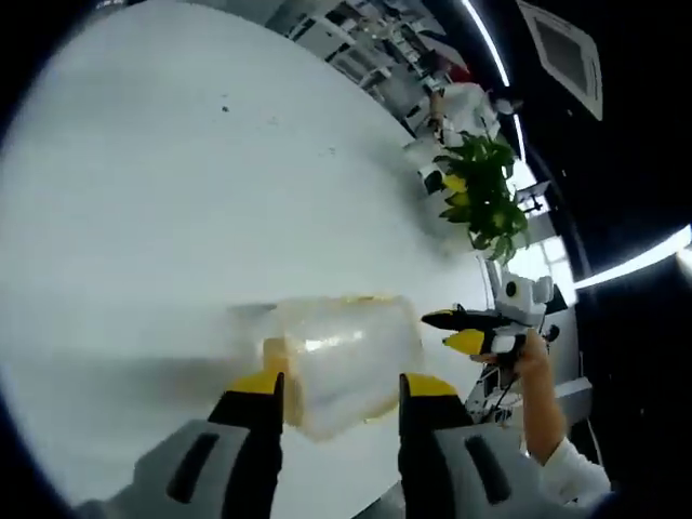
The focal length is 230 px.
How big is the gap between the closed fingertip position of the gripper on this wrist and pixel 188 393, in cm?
12.5

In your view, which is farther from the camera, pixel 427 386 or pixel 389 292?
pixel 389 292

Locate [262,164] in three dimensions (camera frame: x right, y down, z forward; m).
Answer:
(-0.096, -0.124, 0.243)

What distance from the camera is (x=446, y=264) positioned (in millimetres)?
612

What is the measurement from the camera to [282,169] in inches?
10.44

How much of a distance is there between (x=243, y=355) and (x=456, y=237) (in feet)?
1.882

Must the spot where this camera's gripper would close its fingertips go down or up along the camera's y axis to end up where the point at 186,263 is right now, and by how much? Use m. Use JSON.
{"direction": "up", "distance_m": 0.055}

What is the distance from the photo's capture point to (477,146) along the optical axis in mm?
426

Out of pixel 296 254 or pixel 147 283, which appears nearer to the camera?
pixel 147 283

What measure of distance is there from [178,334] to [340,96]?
2.033 feet

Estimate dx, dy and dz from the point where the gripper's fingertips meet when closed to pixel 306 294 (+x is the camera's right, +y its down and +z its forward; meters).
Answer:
(-0.035, -0.022, 0.116)

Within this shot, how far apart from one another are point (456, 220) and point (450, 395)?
1.696ft

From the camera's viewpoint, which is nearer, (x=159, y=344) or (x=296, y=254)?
(x=159, y=344)

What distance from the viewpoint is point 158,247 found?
0.464 ft

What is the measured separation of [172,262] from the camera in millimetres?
149

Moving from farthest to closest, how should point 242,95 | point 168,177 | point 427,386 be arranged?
point 242,95, point 168,177, point 427,386

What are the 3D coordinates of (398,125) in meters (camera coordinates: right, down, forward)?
(0.228, -0.577, 0.775)

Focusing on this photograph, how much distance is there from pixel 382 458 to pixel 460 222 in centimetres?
52.6

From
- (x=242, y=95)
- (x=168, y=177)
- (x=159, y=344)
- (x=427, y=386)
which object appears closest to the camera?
(x=427, y=386)

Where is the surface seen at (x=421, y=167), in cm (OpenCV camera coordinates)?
(29.7, -38.0, 76.2)

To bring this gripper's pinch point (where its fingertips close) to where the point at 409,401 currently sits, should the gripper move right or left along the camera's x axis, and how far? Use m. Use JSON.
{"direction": "right", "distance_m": 0.031}

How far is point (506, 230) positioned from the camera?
44.5cm

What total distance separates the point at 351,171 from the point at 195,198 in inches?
11.11

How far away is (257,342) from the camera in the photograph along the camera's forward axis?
0.186m

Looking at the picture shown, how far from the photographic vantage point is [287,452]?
16.1cm

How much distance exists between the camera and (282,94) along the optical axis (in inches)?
12.22

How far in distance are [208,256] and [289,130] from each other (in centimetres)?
23.7
